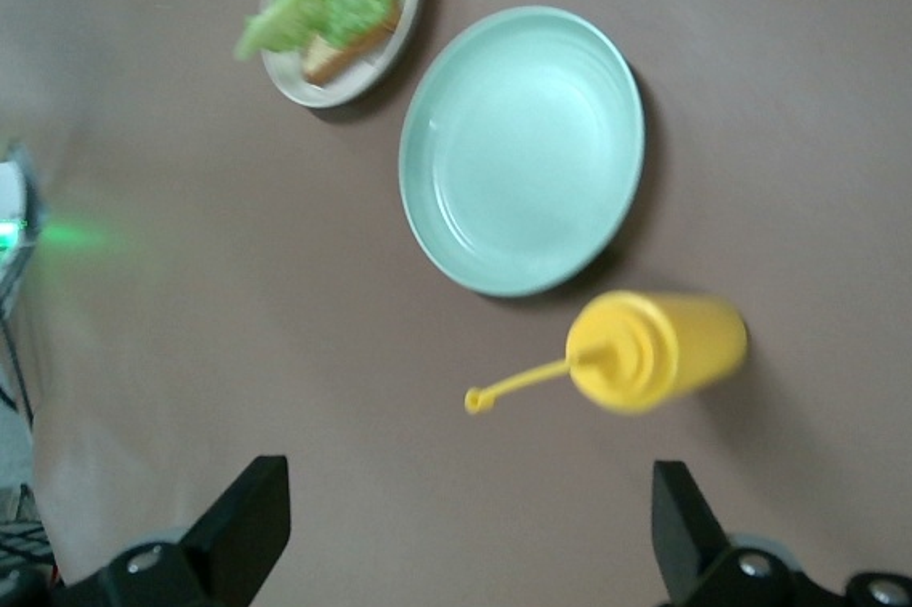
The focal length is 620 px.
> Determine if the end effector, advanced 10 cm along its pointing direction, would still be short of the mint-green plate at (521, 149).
Yes
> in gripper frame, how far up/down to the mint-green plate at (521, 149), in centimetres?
9.7 cm up
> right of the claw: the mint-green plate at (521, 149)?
Yes
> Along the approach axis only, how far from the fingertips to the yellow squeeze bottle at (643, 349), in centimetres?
8.2 cm
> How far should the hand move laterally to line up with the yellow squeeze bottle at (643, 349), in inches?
2.4 in right
